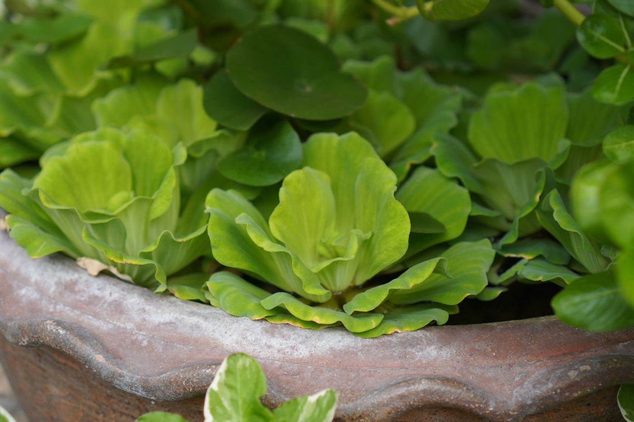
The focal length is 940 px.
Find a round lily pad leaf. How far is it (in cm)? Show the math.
Location: (292, 74)
Opposite edges: (231, 47), (362, 103)
Apparent size = sqrt((362 - 231)**2 + (103 - 47)**2) = 142 px
True size ~ 7.7 cm
Depth = focal length * true size / apparent size = 940 * 7.7 / 142 = 51.0 cm
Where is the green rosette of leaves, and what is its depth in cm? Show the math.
Location: (335, 249)
Opposite edges: (208, 226), (485, 277)
Apparent size = sqrt((485 - 208)**2 + (277 - 226)**2) = 282 px
True size ~ 12.9 cm
Depth = focal length * true size / apparent size = 940 * 12.9 / 282 = 43.0 cm
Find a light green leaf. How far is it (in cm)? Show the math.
Location: (354, 201)
Opposite edges: (339, 137), (380, 270)
Apparent size = sqrt((380 - 339)**2 + (270 - 137)**2) = 139 px
True size ~ 6.5 cm
Depth = focal length * true size / apparent size = 940 * 6.5 / 139 = 44.0 cm
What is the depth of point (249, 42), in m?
0.514
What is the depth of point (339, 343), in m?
0.397
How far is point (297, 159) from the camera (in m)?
0.470
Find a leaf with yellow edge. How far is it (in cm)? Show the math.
Location: (321, 312)
Opposite edges: (263, 300), (376, 325)
Apparent size = sqrt((376 - 263)**2 + (325 - 300)**2) = 116 px
True size ~ 4.9 cm
Depth = focal length * true size / apparent size = 940 * 4.9 / 116 = 39.7 cm
